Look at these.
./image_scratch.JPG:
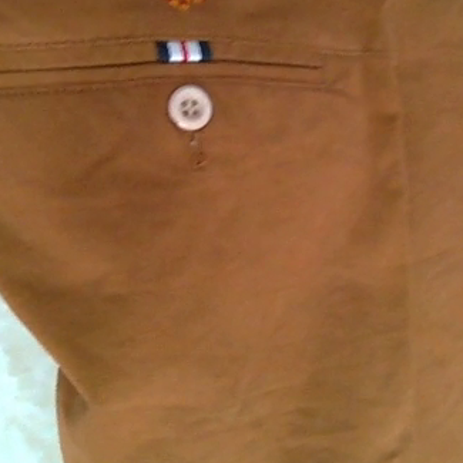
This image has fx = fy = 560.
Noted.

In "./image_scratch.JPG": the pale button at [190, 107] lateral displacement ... Left 8 mm
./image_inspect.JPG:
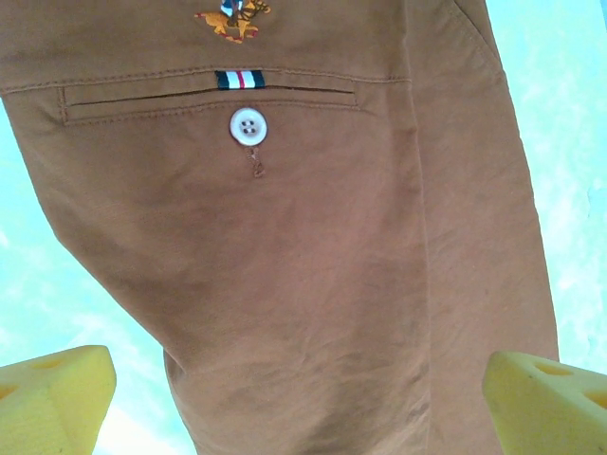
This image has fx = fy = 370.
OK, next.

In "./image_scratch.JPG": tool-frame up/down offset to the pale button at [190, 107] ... Up 5 mm
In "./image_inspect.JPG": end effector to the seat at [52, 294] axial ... 84 mm
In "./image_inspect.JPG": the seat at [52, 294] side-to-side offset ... Left 125 mm
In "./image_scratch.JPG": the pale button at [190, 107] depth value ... 190 mm
